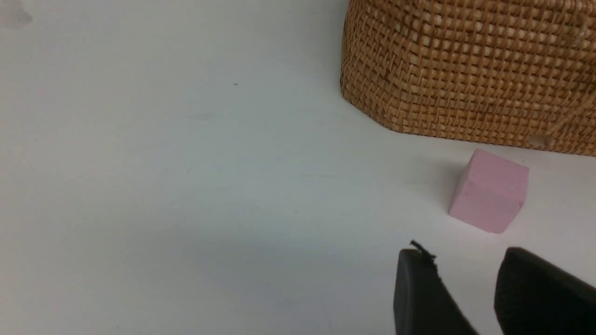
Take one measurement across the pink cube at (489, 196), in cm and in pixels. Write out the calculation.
True span ≈ 4.6 cm
Endpoints: (477, 227), (504, 159)
Span in pixels = sqrt((504 - 477)^2 + (227 - 159)^2) = 73 px
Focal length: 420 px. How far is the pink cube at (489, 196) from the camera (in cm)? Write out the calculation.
Depth = focal length * true span / span in pixels = 420 * 4.6 / 73 = 26.5 cm
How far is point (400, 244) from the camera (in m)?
0.251
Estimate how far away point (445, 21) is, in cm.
26.4
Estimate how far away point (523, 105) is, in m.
0.304
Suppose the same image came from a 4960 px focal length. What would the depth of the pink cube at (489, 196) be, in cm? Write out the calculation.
Depth = focal length * true span / span in pixels = 4960 * 4.6 / 73 = 312.5 cm
